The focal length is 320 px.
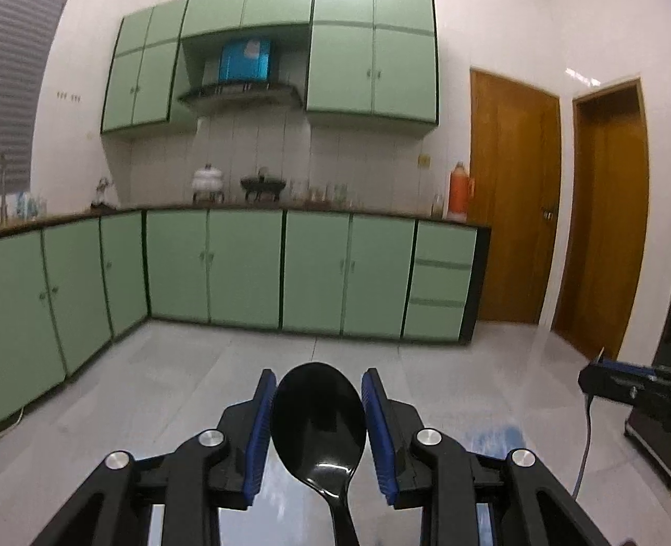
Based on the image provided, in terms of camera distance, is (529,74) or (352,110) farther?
(529,74)

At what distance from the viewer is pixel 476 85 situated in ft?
6.612

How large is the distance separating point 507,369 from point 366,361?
865mm

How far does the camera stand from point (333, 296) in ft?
6.065

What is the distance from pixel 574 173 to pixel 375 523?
2.834 m

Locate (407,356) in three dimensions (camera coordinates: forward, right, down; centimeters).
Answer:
(177.3, 42.1, 47.6)

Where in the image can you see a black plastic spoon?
[319, 425]

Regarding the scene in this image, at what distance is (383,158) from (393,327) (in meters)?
1.186

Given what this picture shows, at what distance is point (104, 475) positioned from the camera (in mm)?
51

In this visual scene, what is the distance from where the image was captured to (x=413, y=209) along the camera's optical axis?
2.249 m

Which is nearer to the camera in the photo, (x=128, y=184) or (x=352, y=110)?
(x=352, y=110)

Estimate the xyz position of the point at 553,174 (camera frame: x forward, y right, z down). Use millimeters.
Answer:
(2144, 1837, -857)

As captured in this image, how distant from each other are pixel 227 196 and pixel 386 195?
117.2 centimetres

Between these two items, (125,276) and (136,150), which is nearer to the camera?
(125,276)

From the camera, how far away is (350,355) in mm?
1732

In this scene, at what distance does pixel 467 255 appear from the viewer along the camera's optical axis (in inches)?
69.29

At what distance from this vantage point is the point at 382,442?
8.0 centimetres

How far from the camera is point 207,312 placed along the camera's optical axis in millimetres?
1902
